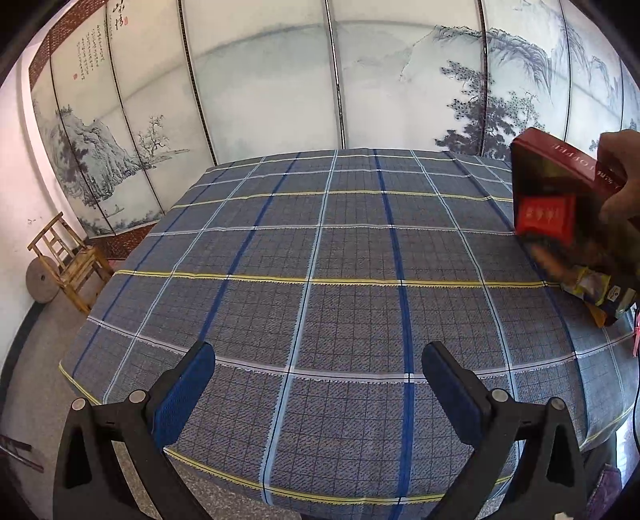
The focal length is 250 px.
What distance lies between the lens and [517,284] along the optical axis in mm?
233

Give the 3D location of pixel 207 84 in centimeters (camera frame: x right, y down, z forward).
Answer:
(-39.1, -66.0, 61.1)

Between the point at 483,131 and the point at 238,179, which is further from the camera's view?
the point at 483,131

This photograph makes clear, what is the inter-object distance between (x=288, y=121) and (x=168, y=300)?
0.701m

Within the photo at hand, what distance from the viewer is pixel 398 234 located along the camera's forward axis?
1.061 feet

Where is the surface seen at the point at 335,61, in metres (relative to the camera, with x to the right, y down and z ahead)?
(0.050, -0.646, 0.548)

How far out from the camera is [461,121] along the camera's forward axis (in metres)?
0.605

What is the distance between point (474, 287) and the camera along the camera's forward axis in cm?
24.2

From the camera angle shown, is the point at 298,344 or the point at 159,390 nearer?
the point at 159,390

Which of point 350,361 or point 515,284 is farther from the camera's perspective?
point 515,284

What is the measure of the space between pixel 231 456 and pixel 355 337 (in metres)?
0.154

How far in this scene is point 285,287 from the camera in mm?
277

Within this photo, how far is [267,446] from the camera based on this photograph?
0.155 m

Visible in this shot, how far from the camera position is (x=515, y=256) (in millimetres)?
267

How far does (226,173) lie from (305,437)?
648 mm

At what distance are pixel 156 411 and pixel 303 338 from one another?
0.177 metres

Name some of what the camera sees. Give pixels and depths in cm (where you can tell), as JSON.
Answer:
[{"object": "bamboo chair", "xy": [68, 260]}, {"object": "dark red snack box", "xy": [560, 192]}, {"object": "millstone", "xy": [42, 280]}, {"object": "plaid tablecloth", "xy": [320, 280], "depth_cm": 27.9}, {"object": "painted folding screen", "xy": [260, 80], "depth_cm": 60.9}]

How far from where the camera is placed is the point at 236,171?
2.014 ft
